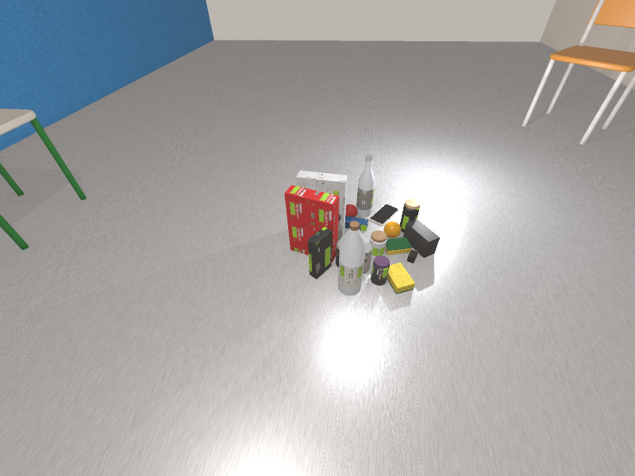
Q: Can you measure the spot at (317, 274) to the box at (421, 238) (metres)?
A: 0.45 m
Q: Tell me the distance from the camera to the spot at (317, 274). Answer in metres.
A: 1.19 m
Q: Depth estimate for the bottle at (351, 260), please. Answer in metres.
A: 1.02 m
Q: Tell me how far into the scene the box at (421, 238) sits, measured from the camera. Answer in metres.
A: 1.26 m
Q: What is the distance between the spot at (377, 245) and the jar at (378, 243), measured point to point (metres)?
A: 0.01 m
